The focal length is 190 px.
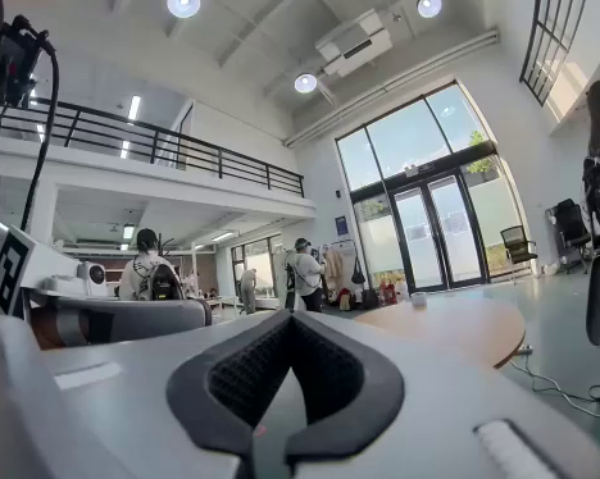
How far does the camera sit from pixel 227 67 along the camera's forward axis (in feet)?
10.998

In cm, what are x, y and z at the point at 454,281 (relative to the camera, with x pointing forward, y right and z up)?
(333.1, 309.2, -91.4)

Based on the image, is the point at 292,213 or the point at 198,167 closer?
the point at 198,167

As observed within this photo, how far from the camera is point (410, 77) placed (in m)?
3.060

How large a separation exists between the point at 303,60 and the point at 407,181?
3.766 meters

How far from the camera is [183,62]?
9.497 feet

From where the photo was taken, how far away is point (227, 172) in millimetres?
3716

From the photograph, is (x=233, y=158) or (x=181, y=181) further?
(x=233, y=158)

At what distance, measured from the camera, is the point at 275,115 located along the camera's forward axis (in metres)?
4.821

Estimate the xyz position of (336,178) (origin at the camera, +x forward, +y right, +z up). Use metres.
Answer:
(4.610, 0.917, 1.503)

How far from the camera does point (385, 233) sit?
4192mm

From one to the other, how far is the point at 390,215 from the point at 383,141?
72.07 inches

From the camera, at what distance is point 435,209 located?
3.542 m

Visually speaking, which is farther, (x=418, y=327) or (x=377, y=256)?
(x=377, y=256)

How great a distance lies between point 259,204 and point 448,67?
17.124 feet

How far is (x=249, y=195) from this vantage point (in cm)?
353.6

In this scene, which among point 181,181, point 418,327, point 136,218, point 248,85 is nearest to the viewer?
point 418,327

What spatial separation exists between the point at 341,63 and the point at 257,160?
9.398 ft

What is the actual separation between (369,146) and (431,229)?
2.455 meters

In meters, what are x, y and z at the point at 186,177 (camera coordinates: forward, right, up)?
(2.652, -1.777, 0.937)

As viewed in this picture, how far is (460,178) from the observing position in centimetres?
314.3

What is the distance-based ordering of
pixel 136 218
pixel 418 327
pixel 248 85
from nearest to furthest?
pixel 418 327
pixel 136 218
pixel 248 85

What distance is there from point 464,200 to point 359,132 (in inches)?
118.15
